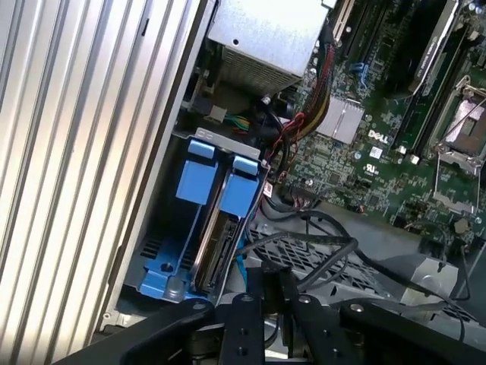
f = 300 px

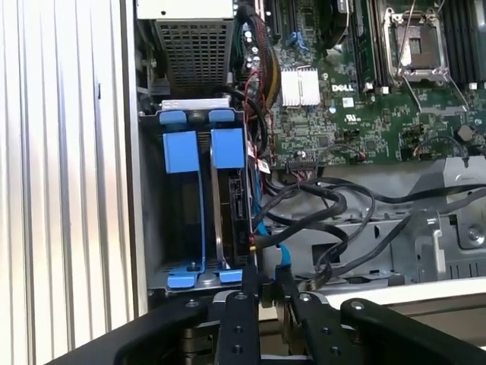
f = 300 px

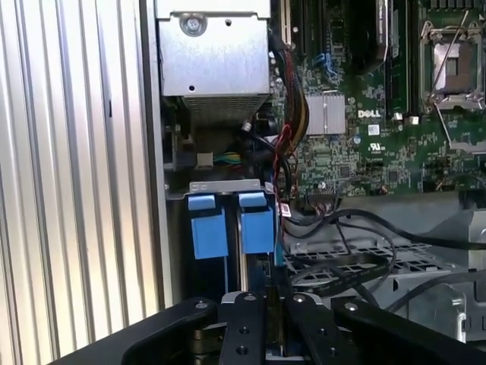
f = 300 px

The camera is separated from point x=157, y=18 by 0.166 m.
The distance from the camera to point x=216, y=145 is 0.316 m.
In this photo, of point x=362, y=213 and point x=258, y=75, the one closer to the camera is point x=258, y=75.
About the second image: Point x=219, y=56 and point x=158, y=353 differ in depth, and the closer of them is point x=158, y=353.
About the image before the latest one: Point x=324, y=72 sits 0.356 m from the camera.
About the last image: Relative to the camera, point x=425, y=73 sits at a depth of 0.338 m.
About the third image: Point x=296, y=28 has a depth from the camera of 0.309 m.
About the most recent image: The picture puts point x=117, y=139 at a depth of 0.326 m.
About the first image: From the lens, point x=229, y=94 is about 0.316 m away.
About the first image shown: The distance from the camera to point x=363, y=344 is 0.094 m.
